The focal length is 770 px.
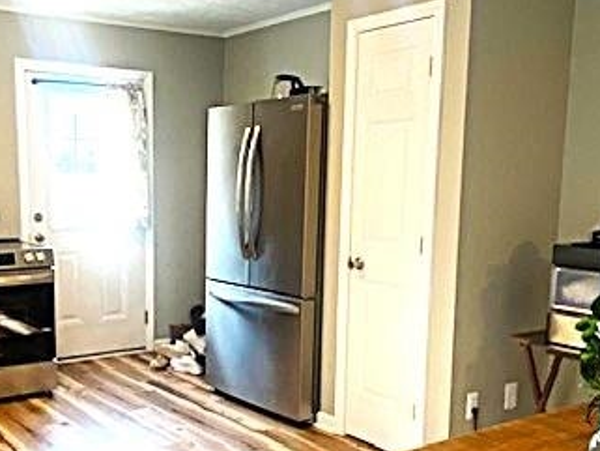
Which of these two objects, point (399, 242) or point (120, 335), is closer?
point (399, 242)

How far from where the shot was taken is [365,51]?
12.5 ft

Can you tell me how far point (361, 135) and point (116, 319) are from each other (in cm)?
266

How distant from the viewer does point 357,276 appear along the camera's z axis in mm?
3894

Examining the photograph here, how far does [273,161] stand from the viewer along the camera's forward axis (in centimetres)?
412

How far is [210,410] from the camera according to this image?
4359 mm

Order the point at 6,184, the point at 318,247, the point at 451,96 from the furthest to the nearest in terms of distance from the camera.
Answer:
the point at 6,184 > the point at 318,247 > the point at 451,96

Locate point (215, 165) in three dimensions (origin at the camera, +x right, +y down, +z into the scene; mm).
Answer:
(-496, -346, 4516)

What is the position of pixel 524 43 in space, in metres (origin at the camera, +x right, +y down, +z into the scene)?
(0.95, -0.77, 3.59)

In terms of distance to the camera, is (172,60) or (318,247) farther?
(172,60)

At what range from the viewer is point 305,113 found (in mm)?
3984

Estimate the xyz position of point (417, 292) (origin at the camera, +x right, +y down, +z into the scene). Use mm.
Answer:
(522, 310, 3582)

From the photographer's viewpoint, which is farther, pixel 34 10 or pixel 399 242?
pixel 34 10

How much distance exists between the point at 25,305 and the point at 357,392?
2013 millimetres

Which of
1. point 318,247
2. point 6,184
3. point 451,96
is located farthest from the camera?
point 6,184

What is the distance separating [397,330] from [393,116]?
0.99 metres

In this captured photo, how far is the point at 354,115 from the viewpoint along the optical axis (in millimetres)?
3883

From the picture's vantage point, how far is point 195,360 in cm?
530

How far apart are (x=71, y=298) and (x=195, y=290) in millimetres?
1047

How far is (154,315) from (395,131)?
284 centimetres

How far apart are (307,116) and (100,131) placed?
6.86ft

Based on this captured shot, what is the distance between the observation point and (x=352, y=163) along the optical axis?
3.90 metres

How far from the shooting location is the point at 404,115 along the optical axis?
3.65m
